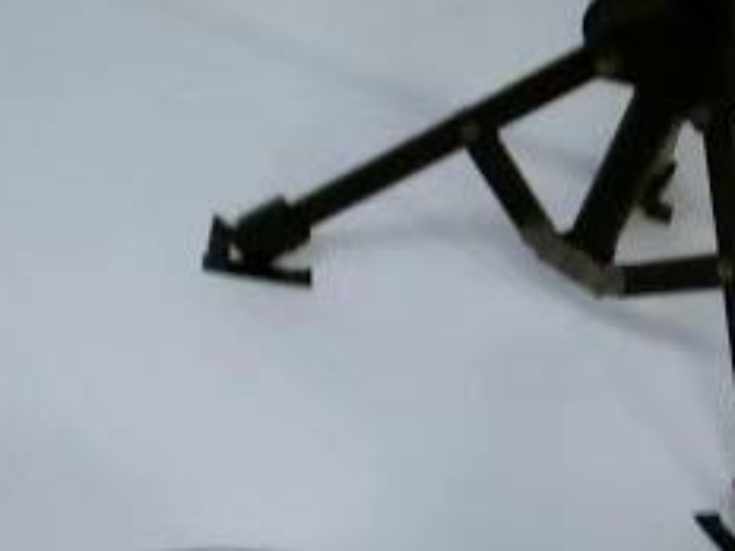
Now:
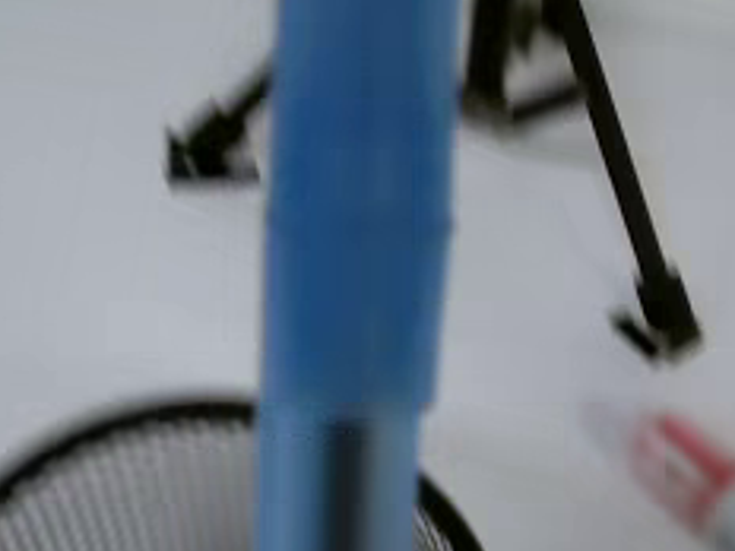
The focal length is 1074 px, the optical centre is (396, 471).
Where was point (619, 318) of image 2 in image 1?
[708, 522]
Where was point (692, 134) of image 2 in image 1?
out of view
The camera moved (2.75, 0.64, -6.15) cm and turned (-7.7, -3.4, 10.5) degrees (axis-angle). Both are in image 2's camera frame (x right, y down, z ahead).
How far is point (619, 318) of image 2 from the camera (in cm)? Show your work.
Match in image 1: (708, 522)
Lens distortion: small
Without the rotation = (708, 522) rotated by (7.7, 3.4, -10.5) degrees = (771, 312)
Shift in x = 771 - 619 = 152 px
Pixels from centre = 771 - 396 = 375 px
Depth = (focal length * move right - pixels from centre * move ahead) / shift = (1074 * 2.75 - 375 * (-6.15)) / 152 = (2953.5 - (-2306.25)) / 152 = 5259.75 / 152 = 34.6 cm
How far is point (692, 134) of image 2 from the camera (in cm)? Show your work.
Match in image 1: out of view, so can't triangulate
Depth by eye: about 40.4 cm
